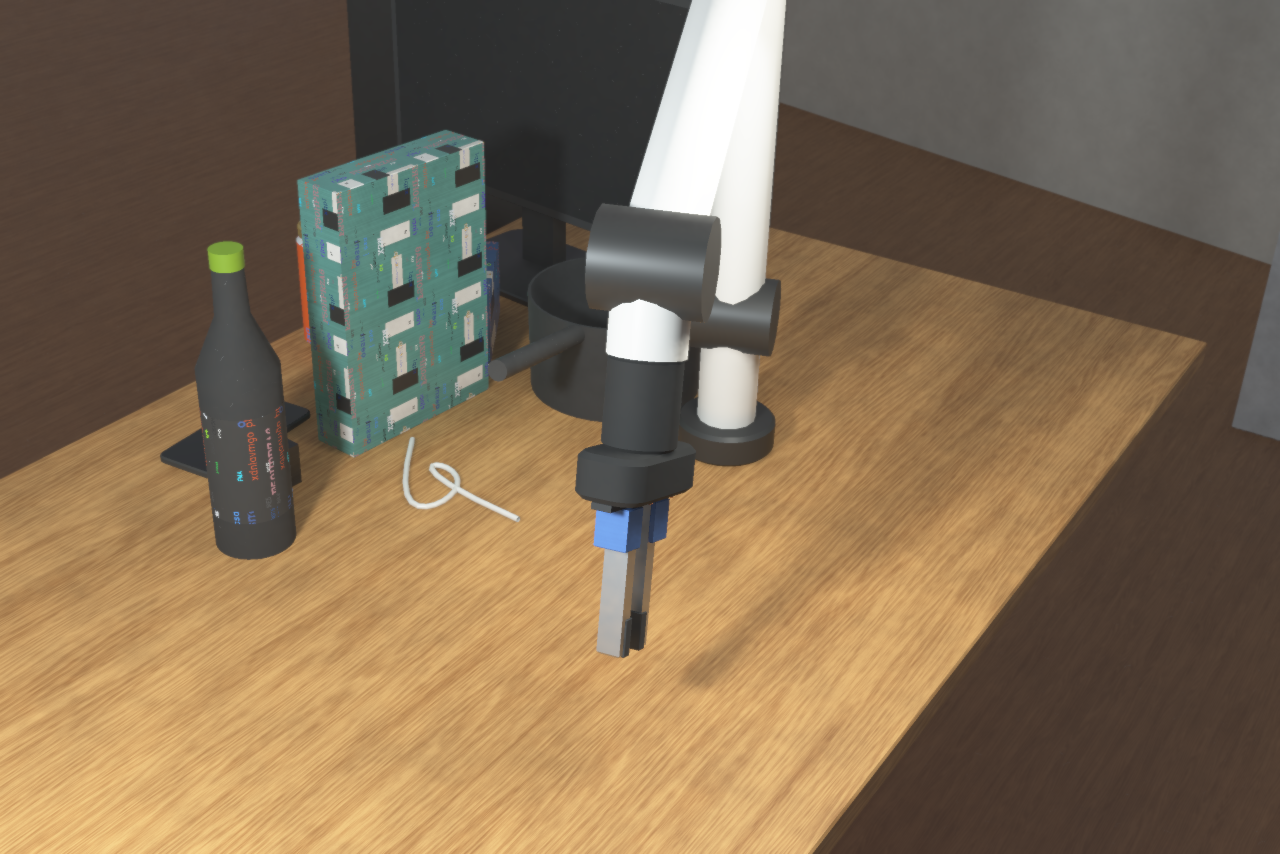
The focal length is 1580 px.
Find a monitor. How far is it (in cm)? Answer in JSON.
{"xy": [539, 104], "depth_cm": 196.1}
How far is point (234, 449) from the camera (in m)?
1.43
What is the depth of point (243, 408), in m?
1.41
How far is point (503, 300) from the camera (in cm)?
200.8
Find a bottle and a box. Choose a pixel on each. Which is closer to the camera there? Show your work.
Bottle: at (243, 420), depth ≈ 141.8 cm
Box: at (396, 288), depth ≈ 162.3 cm
Depths: 141.8 < 162.3
Closer: bottle
